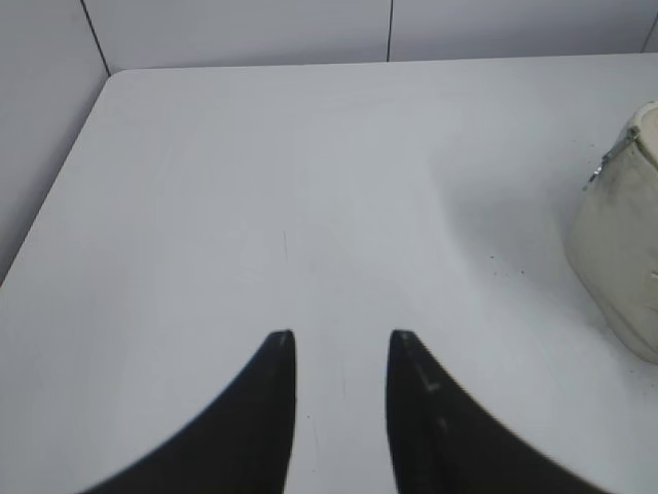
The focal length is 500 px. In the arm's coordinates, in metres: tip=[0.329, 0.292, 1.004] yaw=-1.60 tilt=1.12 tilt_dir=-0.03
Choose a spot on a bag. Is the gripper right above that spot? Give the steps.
Bag: at (621, 258)
Spot straight below the gripper: below the image
Error right in the image ≈ 0.213 m
Error up in the image ≈ 0.188 m
Image right, in the arm's axes = (cos(yaw), sin(yaw)) = (cos(-1.60), sin(-1.60)) = (-0.029, -1.000)
Image up, in the arm's axes = (-sin(yaw), cos(yaw)) = (1.000, -0.029)
Move = error right * image right + error up * image up = 0.213 * (-0.029, -1.000) + 0.188 * (1.000, -0.029) = (0.182, -0.218) m
Goal = tip + move = (0.329, 0.292) + (0.182, -0.218) = (0.511, 0.074) m
Distance to move = sqrt(0.182^2 + (-0.218)^2) = 0.284 m
Lined up (within 0.02 m)? 0.284 >= 0.02, so no
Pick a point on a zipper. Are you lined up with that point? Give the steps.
Zipper: at (621, 148)
Spot straight below the gripper: below the image
Error right in the image ≈ 0.203 m
Error up in the image ≈ 0.235 m
Image right, in the arm's axes = (cos(yaw), sin(yaw)) = (cos(-1.60), sin(-1.60)) = (-0.029, -1.000)
Image up, in the arm's axes = (-sin(yaw), cos(yaw)) = (1.000, -0.029)
Move = error right * image right + error up * image up = 0.203 * (-0.029, -1.000) + 0.235 * (1.000, -0.029) = (0.229, -0.210) m
Goal = tip + move = (0.329, 0.292) + (0.229, -0.210) = (0.558, 0.082) m
Distance to move = sqrt(0.229^2 + (-0.210)^2) = 0.311 m
Lined up (within 0.02 m)? 0.311 >= 0.02, so no
